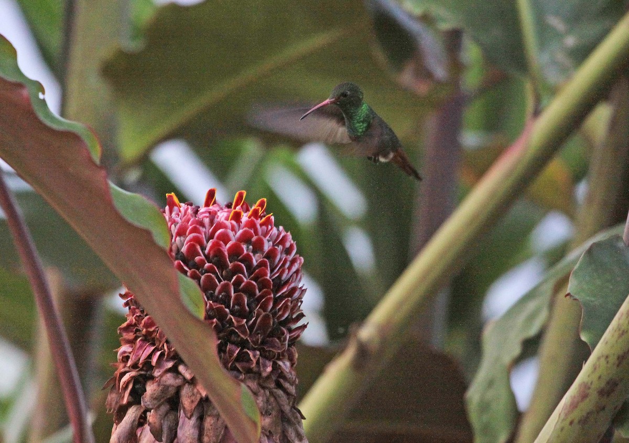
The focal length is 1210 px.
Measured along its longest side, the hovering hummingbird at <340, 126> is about 10 cm.
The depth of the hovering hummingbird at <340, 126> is 74 cm.
